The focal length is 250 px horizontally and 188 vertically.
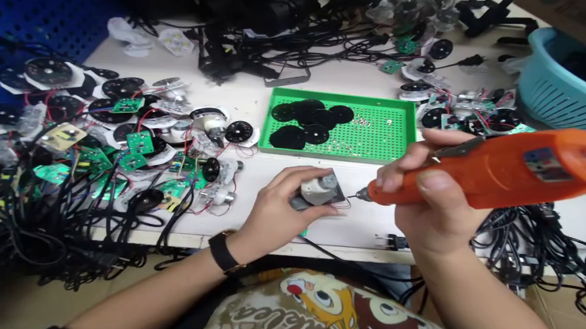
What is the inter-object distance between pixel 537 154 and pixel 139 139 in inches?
15.57

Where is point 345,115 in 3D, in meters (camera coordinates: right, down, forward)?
(0.092, -0.113, 0.417)

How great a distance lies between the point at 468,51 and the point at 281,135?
1.590 ft

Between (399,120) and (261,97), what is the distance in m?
0.25

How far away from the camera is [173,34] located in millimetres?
435

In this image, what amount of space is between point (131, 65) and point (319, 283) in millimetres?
572

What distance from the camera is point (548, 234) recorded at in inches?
13.07

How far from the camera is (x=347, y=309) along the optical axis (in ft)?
0.78

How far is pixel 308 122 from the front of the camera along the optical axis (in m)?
0.40

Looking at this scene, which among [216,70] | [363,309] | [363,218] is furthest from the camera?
[216,70]

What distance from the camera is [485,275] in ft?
0.76

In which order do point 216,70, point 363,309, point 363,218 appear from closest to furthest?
point 363,309, point 363,218, point 216,70

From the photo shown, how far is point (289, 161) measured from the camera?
396mm

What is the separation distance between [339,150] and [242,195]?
179 millimetres

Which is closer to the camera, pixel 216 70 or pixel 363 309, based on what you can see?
pixel 363 309

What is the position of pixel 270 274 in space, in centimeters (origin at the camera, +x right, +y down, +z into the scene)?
(-2.8, 18.2, 32.5)

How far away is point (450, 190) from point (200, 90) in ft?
1.48

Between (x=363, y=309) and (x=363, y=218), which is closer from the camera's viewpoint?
(x=363, y=309)

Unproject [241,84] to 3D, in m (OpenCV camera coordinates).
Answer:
(-0.095, -0.197, 0.448)

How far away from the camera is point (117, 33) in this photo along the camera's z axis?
433 mm

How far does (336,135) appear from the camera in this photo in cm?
40.9

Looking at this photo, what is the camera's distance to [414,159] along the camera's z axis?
0.563ft
